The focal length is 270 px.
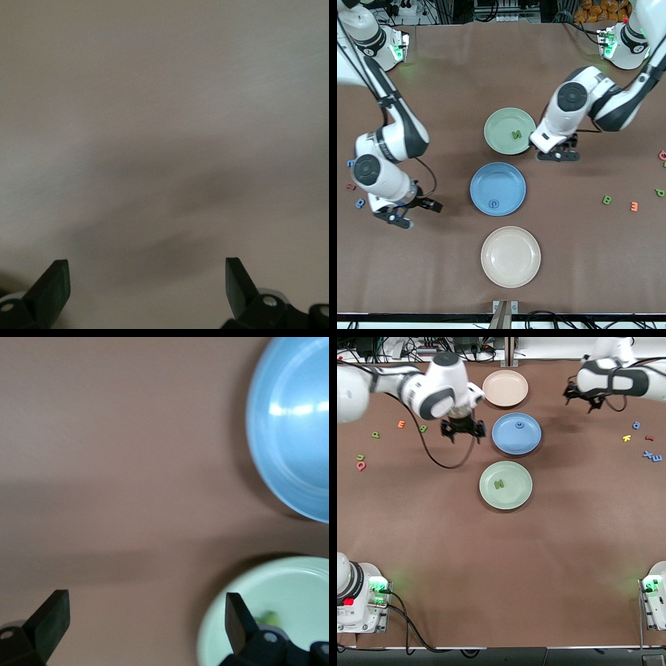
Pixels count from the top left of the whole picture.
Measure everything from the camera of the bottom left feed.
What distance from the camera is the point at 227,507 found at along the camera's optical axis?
0.266 meters

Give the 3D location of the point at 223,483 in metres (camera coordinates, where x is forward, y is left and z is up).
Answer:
(0.261, -0.058, 0.018)

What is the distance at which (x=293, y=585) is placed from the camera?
0.909 feet

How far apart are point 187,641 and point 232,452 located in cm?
21.2

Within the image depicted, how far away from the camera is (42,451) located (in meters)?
0.253

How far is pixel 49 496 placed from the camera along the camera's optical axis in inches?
10.32

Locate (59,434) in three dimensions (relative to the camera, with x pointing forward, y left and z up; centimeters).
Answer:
(25.0, 9.9, 6.3)

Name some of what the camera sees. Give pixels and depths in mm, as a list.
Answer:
- blue plate (327,459): 251 mm

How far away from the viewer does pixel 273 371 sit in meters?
0.228

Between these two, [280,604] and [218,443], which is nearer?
[218,443]

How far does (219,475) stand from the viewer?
10.19 inches

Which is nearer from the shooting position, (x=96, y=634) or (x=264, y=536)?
(x=264, y=536)

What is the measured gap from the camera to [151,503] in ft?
0.868

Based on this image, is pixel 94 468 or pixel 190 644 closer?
pixel 94 468

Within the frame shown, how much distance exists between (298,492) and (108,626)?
0.243 m

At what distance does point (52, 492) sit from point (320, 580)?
0.949ft

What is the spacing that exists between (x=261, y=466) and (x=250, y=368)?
0.293 ft

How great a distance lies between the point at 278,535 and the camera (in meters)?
0.272
